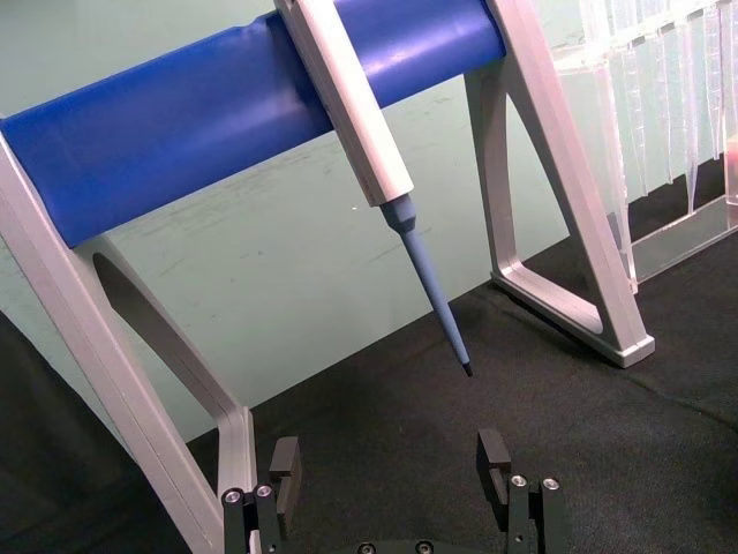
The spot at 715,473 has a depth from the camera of 22.7 cm.
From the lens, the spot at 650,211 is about 42.5 cm away.
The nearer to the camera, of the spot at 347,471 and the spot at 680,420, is the spot at 680,420.
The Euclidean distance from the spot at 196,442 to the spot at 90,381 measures 19.6 cm.
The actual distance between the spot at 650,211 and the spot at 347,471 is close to 35.9 cm.
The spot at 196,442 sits 40.4 cm from the camera.
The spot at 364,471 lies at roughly 30.1 cm from the camera.
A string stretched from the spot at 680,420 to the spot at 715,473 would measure 3.5 cm.
